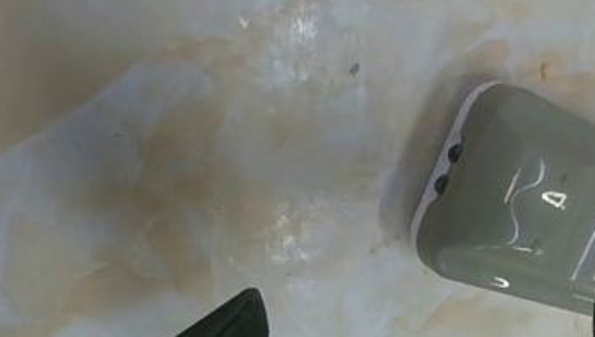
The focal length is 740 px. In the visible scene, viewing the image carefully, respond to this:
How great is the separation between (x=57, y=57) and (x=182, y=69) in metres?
0.022

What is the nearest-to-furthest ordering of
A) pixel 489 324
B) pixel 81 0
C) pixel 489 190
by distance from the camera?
1. pixel 81 0
2. pixel 489 190
3. pixel 489 324

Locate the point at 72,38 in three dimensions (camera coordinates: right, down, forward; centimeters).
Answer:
(-3.9, -2.3, 14.3)

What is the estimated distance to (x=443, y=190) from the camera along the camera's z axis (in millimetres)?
172

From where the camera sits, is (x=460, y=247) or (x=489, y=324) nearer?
(x=460, y=247)

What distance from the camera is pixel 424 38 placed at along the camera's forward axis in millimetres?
169

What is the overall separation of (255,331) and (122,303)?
1.49 inches

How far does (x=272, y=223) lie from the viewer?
0.169 meters

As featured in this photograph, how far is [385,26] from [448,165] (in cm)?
3.6

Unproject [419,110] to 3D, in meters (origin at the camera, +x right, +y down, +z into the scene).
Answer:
(0.029, -0.014, 0.174)

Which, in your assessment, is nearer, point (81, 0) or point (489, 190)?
point (81, 0)

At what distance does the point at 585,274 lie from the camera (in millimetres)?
183

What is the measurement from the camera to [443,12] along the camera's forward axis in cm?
16.9

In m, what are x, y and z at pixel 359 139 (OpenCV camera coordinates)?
(0.015, -0.007, 0.171)

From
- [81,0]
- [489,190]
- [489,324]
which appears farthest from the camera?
[489,324]

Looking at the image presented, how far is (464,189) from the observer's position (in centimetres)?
16.5

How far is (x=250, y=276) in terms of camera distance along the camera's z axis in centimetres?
17.0

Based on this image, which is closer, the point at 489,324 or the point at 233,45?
the point at 233,45

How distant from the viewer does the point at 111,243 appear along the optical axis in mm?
156

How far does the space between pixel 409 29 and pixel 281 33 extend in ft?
0.100

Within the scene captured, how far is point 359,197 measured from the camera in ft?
0.575
